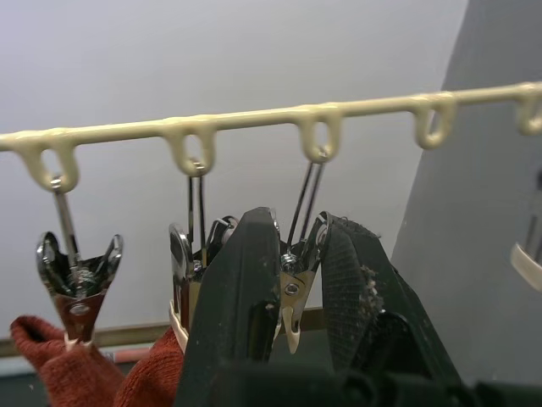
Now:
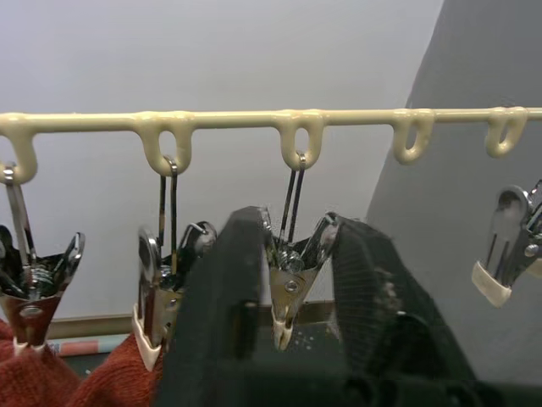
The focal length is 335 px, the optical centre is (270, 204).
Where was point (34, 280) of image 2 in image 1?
[80, 280]
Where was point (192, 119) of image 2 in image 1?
[214, 121]
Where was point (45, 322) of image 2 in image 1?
[92, 319]
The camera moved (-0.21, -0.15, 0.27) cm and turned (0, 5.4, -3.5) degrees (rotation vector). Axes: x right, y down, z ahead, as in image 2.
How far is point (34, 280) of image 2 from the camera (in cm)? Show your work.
Match in image 1: (80, 280)
Lens distortion: small
With the camera's turn undone = (80, 280) rotated by (0, -5.4, 3.5) degrees = (31, 271)
Parallax in y = 271 - 280 = -9 px, too small to triangulate
Depth ≈ 13.6 cm
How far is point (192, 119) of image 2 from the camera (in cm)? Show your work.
Match in image 1: (214, 121)
Lens distortion: small
With the camera's turn undone = (214, 121) rotated by (0, -5.4, 3.5) degrees = (186, 115)
Parallax in x = 186 - 192 = -6 px, too small to triangulate
Depth ≈ 11.1 cm
